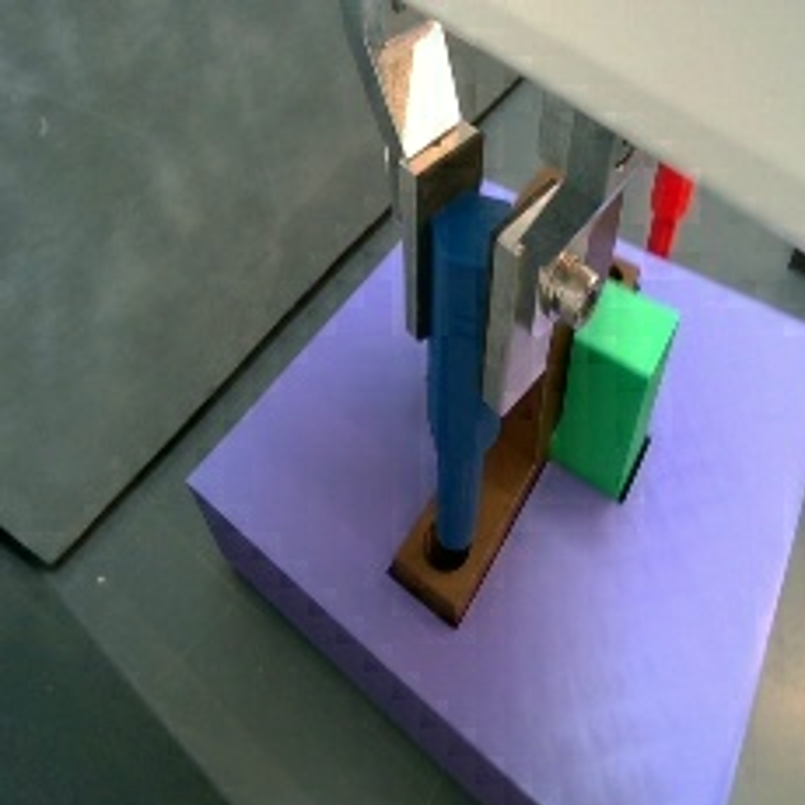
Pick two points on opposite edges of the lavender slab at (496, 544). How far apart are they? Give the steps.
True size: about 24.4 cm
Edges: (197, 469), (770, 614)
Apparent size = sqrt((770 - 197)^2 + (614 - 469)^2) = 591 px
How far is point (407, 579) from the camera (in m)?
0.214
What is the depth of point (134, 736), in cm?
22.1
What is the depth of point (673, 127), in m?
0.065
